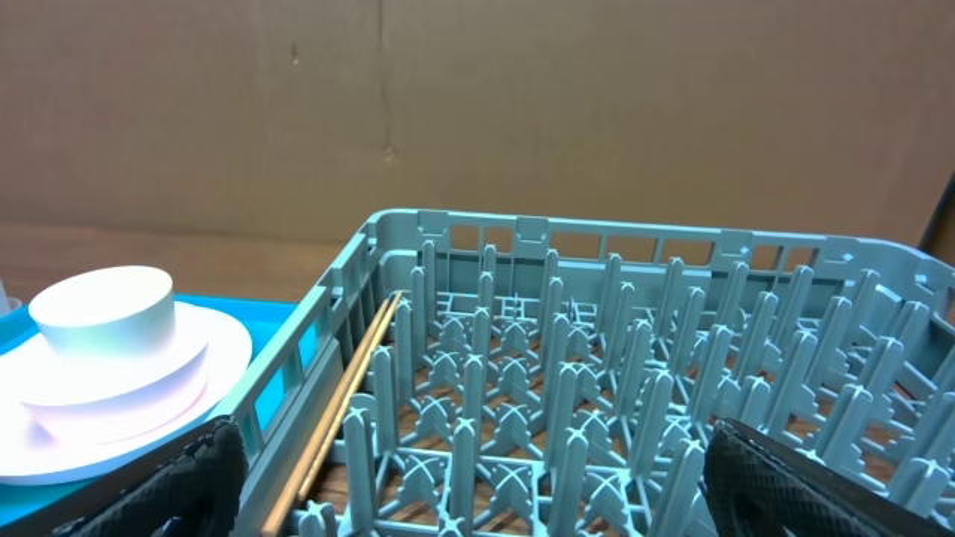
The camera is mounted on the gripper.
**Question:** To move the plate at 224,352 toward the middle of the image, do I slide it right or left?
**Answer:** right

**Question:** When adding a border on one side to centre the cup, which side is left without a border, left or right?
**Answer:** right

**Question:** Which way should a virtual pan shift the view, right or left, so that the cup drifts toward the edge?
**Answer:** right

